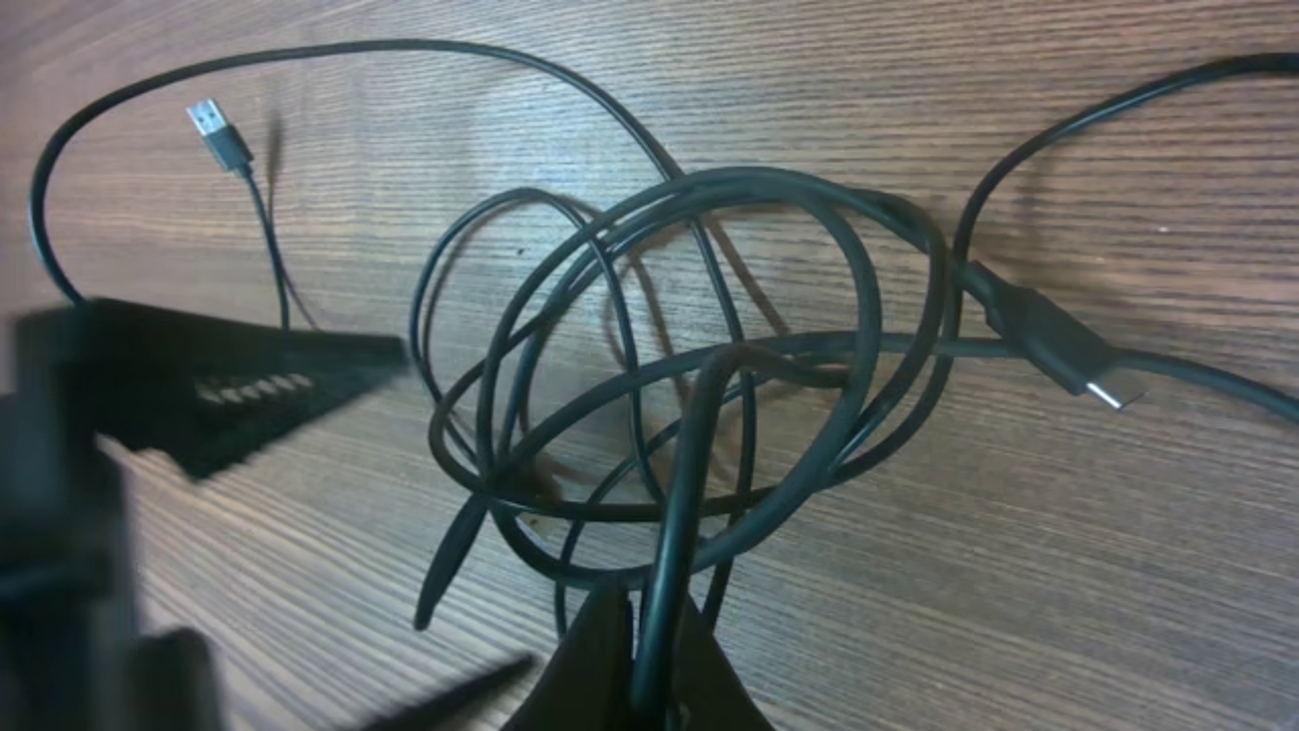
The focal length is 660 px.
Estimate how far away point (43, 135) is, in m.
0.430
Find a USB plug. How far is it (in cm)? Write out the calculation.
Location: (218, 133)
Edge pixels: (199, 103), (245, 173)
Span in the image = sqrt((245 - 199)^2 + (173 - 103)^2) = 84 px
True span ≈ 4.2 cm
Distance = focal length * true span / span in the image = 660 * 4.2 / 84 = 33.0 cm
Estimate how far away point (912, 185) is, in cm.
17.3
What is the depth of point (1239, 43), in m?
0.139
